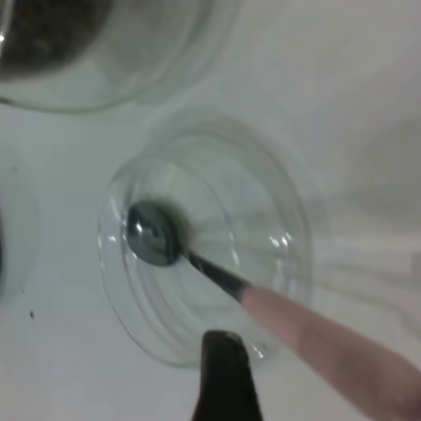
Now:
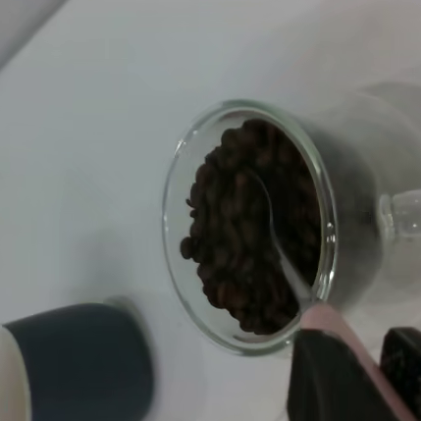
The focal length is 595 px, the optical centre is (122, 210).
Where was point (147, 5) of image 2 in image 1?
out of view
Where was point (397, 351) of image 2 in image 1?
on the gripper
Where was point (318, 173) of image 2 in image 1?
out of view
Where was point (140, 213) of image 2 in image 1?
out of view
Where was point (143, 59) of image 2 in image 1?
out of view
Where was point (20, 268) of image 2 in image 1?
out of view
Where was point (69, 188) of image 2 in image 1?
out of view
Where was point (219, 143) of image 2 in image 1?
out of view
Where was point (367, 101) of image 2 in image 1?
out of view
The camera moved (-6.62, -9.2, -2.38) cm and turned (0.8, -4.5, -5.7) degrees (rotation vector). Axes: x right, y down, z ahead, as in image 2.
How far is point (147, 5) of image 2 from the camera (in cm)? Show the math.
In image 1: out of view, so can't triangulate
Depth ≈ 37.8 cm
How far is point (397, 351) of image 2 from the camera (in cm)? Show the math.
In image 1: it moves with the camera, so can't triangulate
Depth ≈ 11.8 cm
